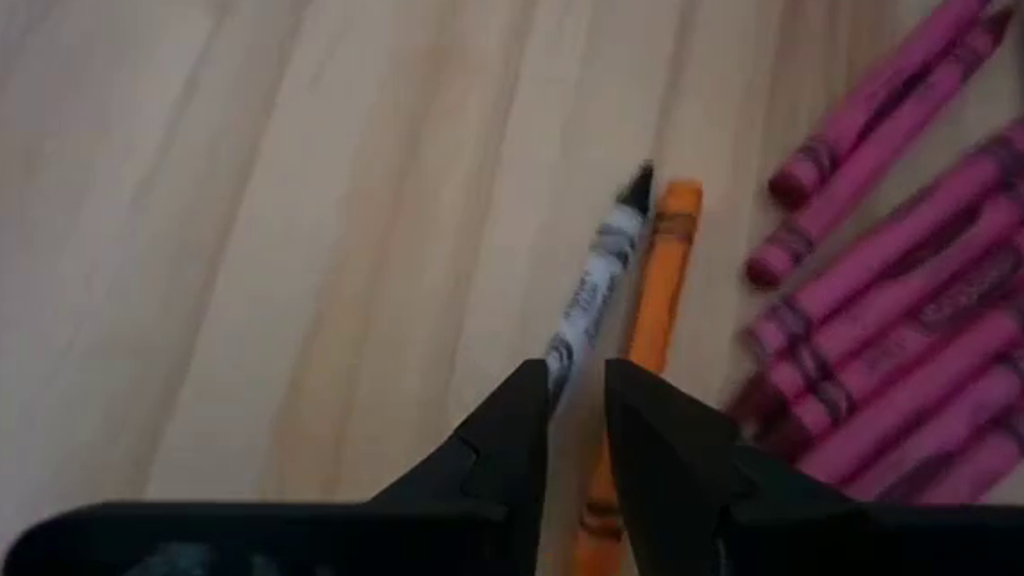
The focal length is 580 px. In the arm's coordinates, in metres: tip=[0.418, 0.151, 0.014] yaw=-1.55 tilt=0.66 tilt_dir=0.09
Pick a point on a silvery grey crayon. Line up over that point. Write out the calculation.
Silvery grey crayon: pixel (588, 299)
Where the gripper would land: (586, 394)
Error right in the picture ≈ 0.001 m
Error up in the picture ≈ 0.019 m
Picture right, in the arm's axes = (cos(yaw), sin(yaw)) = (cos(-1.55), sin(-1.55)) = (0.021, -1.000)
Picture up, in the arm's axes = (-sin(yaw), cos(yaw)) = (1.000, 0.021)
Move = error right × picture right + error up × picture up = 0.001 × (0.021, -1.000) + 0.019 × (1.000, 0.021) = (0.019, -0.001) m
Target = tip + move = (0.418, 0.151) + (0.019, -0.001) = (0.437, 0.150) m
Length of the move = √(0.019² + (-0.001)²) = 0.019 m
Already lined up (within 0.02 m)? 0.019 < 0.02, so yes
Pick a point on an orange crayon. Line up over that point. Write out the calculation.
Orange crayon: pixel (647, 308)
Where the gripper would land: (586, 394)
Error right in the picture ≈ 0.013 m
Error up in the picture ≈ 0.017 m
Picture right, in the arm's axes = (cos(yaw), sin(yaw)) = (cos(-1.55), sin(-1.55)) = (0.021, -1.000)
Picture up, in the arm's axes = (-sin(yaw), cos(yaw)) = (1.000, 0.021)
Move = error right × picture right + error up × picture up = 0.013 × (0.021, -1.000) + 0.017 × (1.000, 0.021) = (0.017, -0.013) m
Target = tip + move = (0.418, 0.151) + (0.017, -0.013) = (0.435, 0.138) m
Length of the move = √(0.017² + (-0.013)²) = 0.021 m
Already lined up (within 0.02 m)? 0.021 ≥ 0.02, so no
